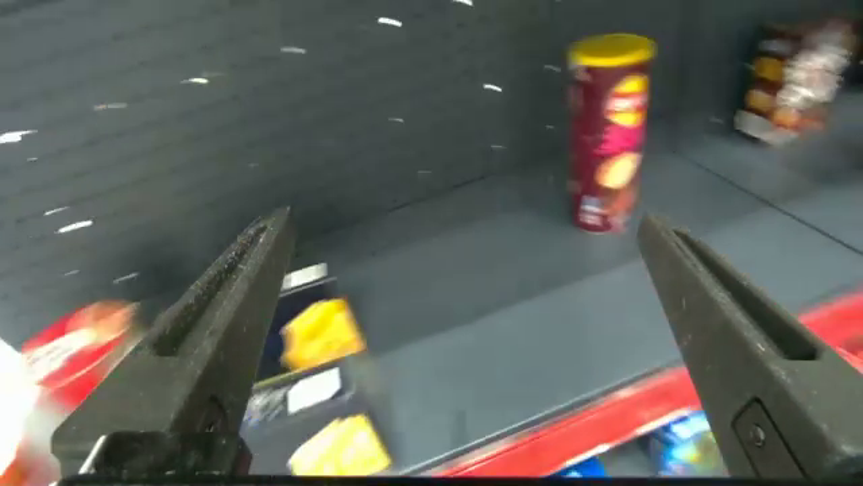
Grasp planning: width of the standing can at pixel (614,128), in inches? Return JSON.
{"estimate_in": 2.9}
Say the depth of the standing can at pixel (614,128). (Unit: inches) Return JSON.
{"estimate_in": 17.9}
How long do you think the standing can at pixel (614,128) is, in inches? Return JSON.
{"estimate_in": 8.5}
